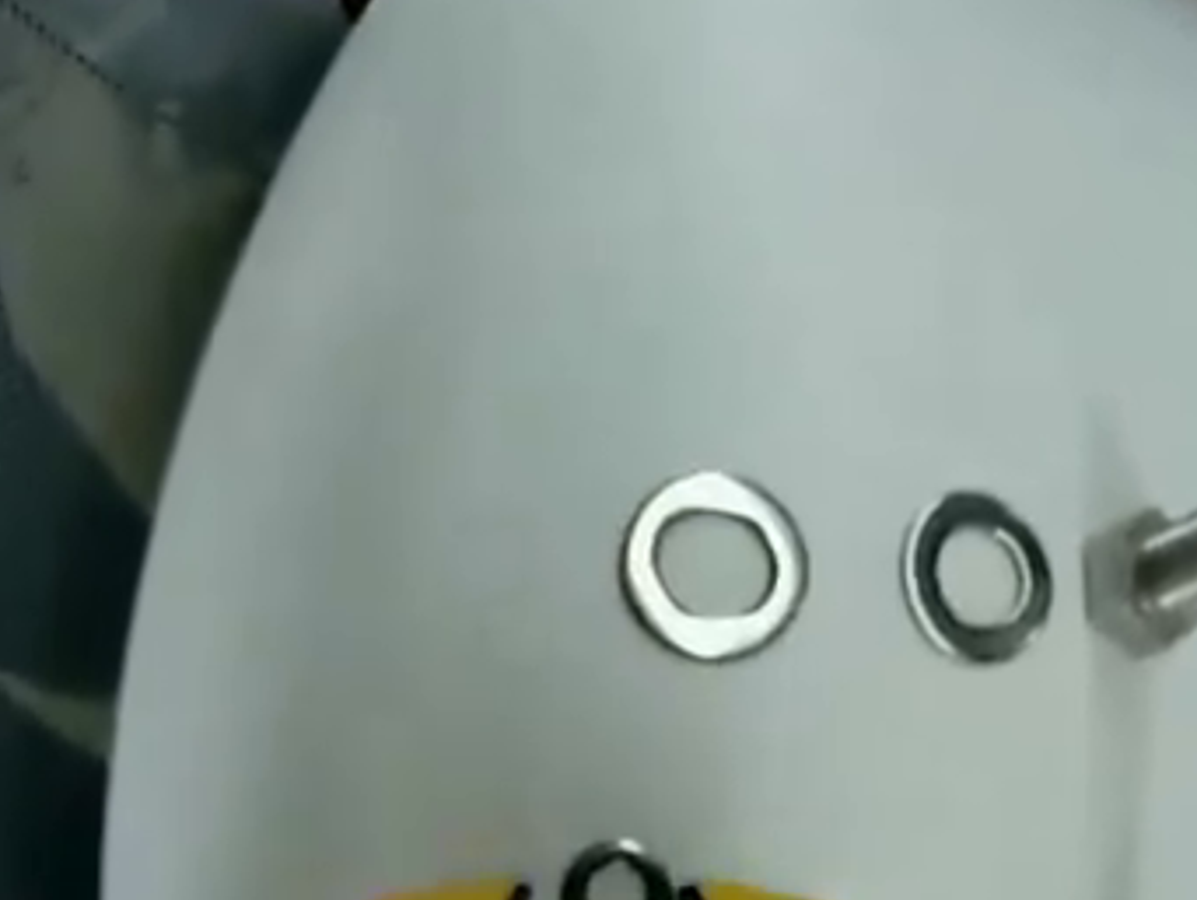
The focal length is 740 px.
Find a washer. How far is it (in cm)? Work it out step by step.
Location: (701, 495)
Endpoints: (647, 500), (778, 632)
Size in the image = sqrt((778 - 647)^2 + (632 - 500)^2) = 186 px
Real size ≈ 3.5 cm
Distance = focal length * real size / size in the image = 740 * 3.5 / 186 = 13.9 cm
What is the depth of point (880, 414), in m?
0.144
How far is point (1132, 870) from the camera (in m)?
0.115
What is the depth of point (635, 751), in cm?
12.7
